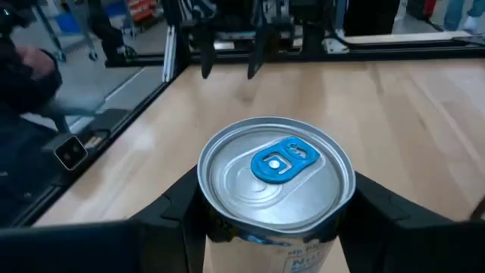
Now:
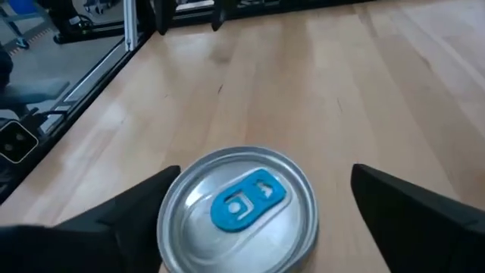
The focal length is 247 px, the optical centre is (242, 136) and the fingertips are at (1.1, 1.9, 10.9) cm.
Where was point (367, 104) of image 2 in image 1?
[367, 151]
